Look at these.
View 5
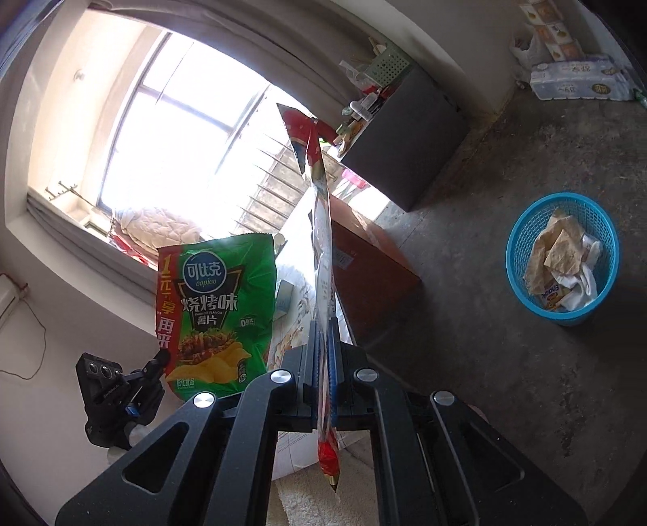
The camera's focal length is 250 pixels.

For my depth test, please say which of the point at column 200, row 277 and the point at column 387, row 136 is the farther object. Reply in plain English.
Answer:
Of the two, the point at column 200, row 277 and the point at column 387, row 136, the farther is the point at column 387, row 136.
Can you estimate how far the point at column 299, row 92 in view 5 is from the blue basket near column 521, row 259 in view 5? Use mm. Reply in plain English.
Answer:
As the crow flies, the blue basket near column 521, row 259 in view 5 to the point at column 299, row 92 in view 5 is 1179 millimetres.
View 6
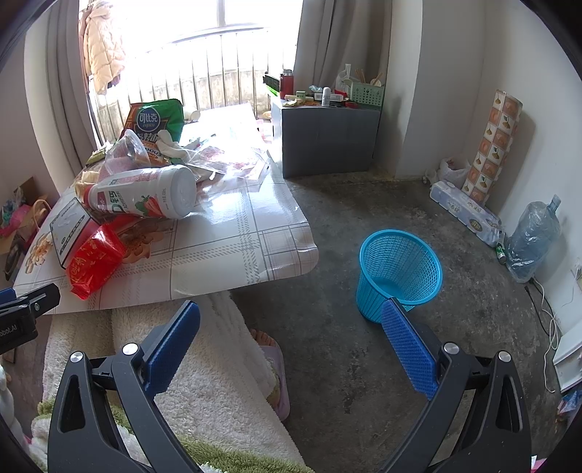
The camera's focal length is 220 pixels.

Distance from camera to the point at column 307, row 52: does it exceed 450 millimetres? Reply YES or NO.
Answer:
YES
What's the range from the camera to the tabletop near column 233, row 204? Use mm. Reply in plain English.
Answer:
The camera is separated from the tabletop near column 233, row 204 by 278 millimetres.
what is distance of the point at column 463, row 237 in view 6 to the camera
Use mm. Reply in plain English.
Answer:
The image puts the point at column 463, row 237 in view 6 at a depth of 911 millimetres.
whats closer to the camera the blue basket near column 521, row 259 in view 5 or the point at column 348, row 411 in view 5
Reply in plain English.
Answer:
Depth-wise, of the blue basket near column 521, row 259 in view 5 and the point at column 348, row 411 in view 5, the nearer is the point at column 348, row 411 in view 5.
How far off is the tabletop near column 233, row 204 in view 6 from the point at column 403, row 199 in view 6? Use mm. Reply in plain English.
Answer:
Measured in 3D, the distance from the point at column 403, row 199 in view 6 to the tabletop near column 233, row 204 in view 6 is 1103 millimetres.
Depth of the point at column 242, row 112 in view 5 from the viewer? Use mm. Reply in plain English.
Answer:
Along the camera's viewing axis, the point at column 242, row 112 in view 5 is 1897 millimetres out.
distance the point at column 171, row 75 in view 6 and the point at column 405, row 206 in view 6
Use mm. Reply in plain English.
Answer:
A string stretched from the point at column 171, row 75 in view 6 to the point at column 405, row 206 in view 6 would measure 2296 millimetres.
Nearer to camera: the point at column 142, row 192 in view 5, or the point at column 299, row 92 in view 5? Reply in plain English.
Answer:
In the depth comparison of the point at column 142, row 192 in view 5 and the point at column 299, row 92 in view 5, the closer one is the point at column 299, row 92 in view 5.
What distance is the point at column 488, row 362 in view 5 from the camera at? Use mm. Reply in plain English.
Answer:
Measured from the camera, the point at column 488, row 362 in view 5 is 503 millimetres away.
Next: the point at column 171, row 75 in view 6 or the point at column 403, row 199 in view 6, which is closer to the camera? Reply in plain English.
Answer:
For the point at column 171, row 75 in view 6 versus the point at column 403, row 199 in view 6, closer to the camera is the point at column 403, row 199 in view 6.
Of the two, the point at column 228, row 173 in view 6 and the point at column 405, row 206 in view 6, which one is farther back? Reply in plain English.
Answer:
Looking at the point at column 228, row 173 in view 6 and the point at column 405, row 206 in view 6, the one further back is the point at column 405, row 206 in view 6.
